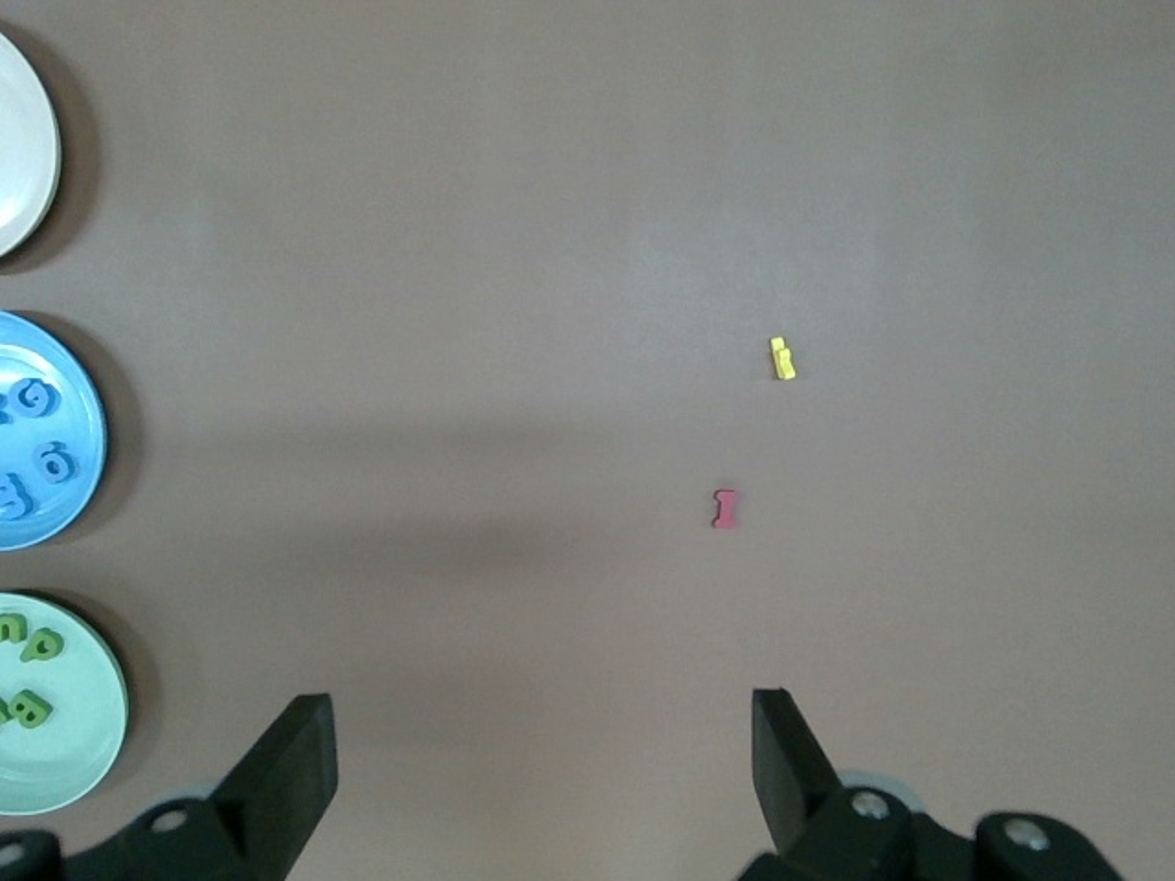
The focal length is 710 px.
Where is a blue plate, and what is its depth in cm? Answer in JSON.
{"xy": [50, 408], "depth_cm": 57.9}
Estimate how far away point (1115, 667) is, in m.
0.60
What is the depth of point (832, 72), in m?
0.54
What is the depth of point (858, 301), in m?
0.57
